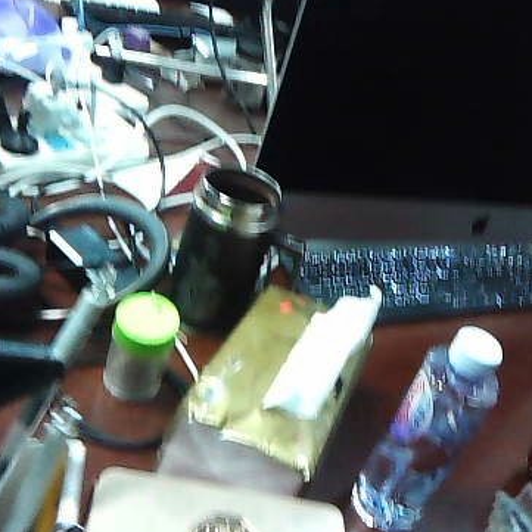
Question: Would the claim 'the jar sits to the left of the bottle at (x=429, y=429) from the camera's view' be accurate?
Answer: yes

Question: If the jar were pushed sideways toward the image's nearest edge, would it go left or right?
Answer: left

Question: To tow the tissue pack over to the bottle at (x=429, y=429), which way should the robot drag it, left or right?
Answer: right

